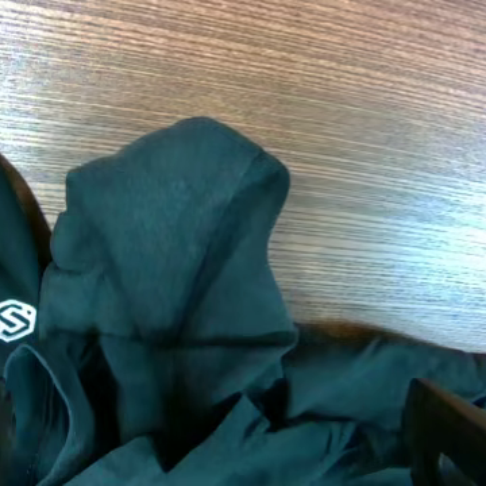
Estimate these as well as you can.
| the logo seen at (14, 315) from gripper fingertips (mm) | 108 |
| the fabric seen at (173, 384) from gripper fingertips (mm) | 102 |
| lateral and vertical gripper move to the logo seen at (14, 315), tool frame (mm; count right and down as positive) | (-77, 28) |
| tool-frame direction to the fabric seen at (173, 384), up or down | down |
